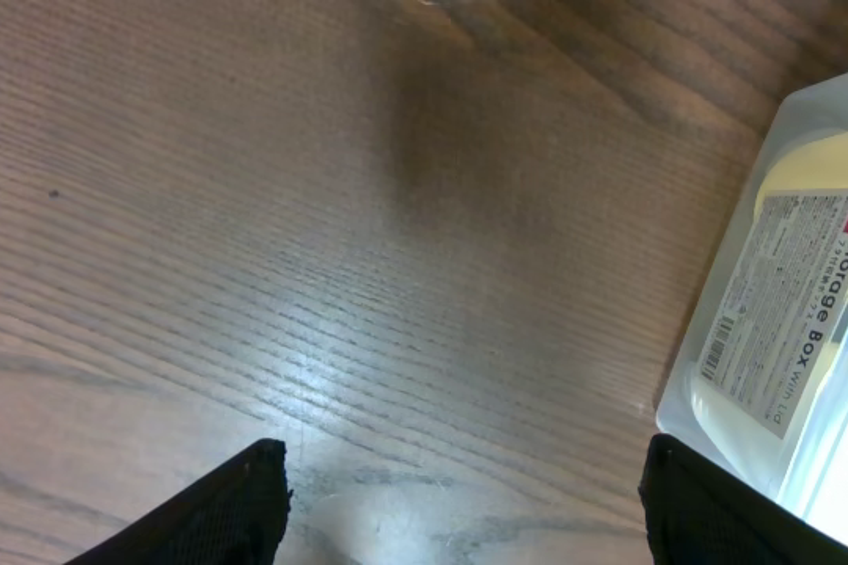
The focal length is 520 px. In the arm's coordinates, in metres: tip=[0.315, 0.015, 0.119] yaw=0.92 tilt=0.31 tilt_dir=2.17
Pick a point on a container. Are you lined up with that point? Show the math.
Container: at (807, 391)
Spot straight below the gripper: (423, 315)
Gap right in the picture ≈ 0.107 m
Gap up in the picture ≈ -0.004 m
Picture right, in the arm's axes = (cos(yaw), sin(yaw)) = (cos(0.92), sin(0.92)) = (0.606, 0.796)
Picture up, in the arm's axes = (-sin(yaw), cos(yaw)) = (-0.796, 0.606)
Move = gap right × picture right + gap up × picture up = 0.107 × (0.606, 0.796) + (-0.004) × (-0.796, 0.606) = (0.068, 0.083) m
New position = tip + move = (0.315, 0.015) + (0.068, 0.083) = (0.383, 0.098) m
Distance to move = √(0.068² + 0.083²) = 0.107 m
Lined up (within 0.02 m)? 0.107 ≥ 0.02, so no
